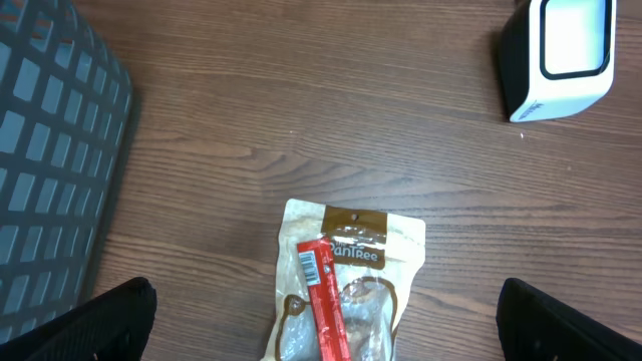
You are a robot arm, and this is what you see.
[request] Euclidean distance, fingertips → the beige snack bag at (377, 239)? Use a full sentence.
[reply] The gap between the jaw tips and the beige snack bag at (377, 239) is about 26.0 centimeters.
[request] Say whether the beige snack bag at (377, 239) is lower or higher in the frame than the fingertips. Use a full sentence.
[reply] In the frame, the beige snack bag at (377, 239) appears higher than the fingertips.
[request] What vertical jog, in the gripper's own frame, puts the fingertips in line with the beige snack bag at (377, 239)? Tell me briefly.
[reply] Go 13.5 centimeters down.
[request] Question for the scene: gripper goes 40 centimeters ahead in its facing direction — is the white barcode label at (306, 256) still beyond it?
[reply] No
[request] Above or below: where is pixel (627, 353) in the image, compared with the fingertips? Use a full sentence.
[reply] Pixel (627, 353) appears below the fingertips in the image.
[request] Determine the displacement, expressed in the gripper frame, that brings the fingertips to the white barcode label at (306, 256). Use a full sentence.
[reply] Move the gripper 1.5 centimeters to the left, 13.9 centimeters down and 19.0 centimeters forward.
